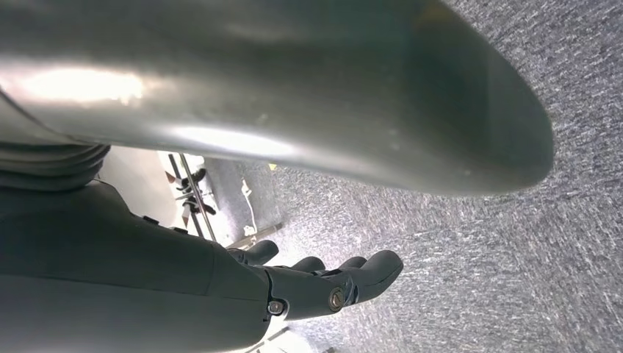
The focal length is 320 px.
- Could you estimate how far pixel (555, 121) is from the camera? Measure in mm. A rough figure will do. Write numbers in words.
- five hundred thirty-seven millimetres
